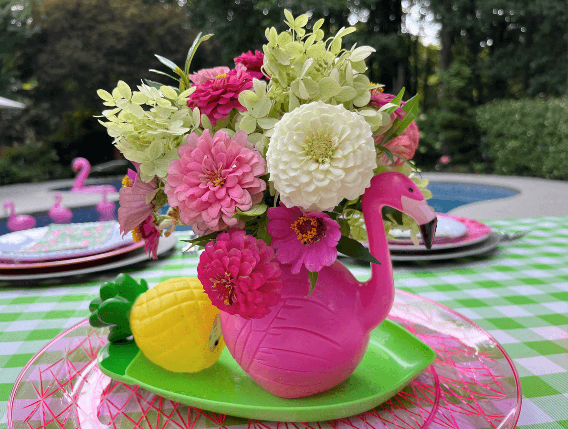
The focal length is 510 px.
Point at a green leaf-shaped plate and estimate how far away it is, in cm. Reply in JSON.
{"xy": [257, 402], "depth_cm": 35.1}
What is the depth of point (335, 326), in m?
0.344
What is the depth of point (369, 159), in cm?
30.0
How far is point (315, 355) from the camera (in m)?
0.341
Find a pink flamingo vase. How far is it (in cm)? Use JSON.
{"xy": [330, 309], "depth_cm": 34.4}
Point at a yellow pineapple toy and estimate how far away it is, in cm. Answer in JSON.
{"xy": [162, 320], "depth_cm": 37.8}
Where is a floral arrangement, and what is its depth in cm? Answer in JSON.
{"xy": [261, 160], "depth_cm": 31.9}
